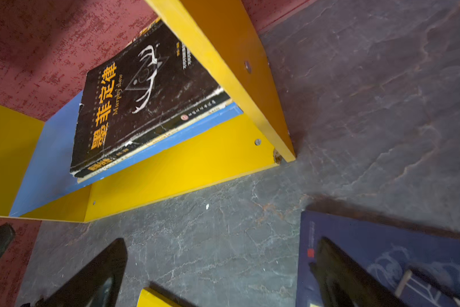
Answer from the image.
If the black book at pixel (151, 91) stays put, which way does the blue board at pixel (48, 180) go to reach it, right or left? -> right
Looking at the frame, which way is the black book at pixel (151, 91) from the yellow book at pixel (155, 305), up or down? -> up
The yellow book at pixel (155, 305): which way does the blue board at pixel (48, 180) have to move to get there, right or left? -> right
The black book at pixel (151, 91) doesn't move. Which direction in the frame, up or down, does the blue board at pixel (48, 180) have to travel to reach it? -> up
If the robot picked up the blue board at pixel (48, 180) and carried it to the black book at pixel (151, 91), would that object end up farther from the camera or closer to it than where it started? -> closer
